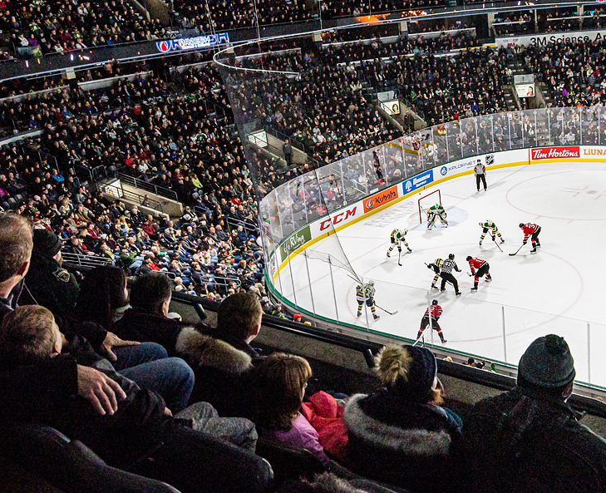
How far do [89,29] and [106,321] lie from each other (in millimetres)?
21215

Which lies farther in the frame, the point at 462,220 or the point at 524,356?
the point at 462,220

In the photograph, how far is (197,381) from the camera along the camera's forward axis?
3064 millimetres

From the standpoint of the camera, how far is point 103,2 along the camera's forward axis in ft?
77.8

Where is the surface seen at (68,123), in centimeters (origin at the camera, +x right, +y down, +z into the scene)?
(-733, -386, 2051)

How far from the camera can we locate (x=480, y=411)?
2478 millimetres

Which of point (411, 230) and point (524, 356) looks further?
point (411, 230)

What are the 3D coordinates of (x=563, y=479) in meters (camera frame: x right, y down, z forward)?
(0.89, 0.80, 2.25)

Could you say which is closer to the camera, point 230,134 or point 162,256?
point 162,256

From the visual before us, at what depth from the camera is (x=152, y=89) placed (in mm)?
25010

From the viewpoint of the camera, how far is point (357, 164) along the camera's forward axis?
827 inches

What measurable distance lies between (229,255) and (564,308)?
25.0ft

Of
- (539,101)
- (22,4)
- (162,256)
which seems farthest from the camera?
(539,101)

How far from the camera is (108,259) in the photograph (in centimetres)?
1235

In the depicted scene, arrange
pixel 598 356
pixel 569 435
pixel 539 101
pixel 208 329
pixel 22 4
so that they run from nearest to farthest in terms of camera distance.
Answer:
pixel 569 435 → pixel 208 329 → pixel 598 356 → pixel 22 4 → pixel 539 101

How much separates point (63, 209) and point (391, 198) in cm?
1104

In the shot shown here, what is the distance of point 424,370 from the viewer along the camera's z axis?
8.25 feet

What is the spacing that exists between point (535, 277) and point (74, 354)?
46.1 feet

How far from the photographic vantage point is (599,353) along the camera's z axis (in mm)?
7648

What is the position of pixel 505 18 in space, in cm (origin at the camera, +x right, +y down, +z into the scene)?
(1089, -1223, 3440)

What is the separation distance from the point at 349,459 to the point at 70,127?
63.8ft

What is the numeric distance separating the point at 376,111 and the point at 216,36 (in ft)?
23.0

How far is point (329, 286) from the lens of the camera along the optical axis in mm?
12519
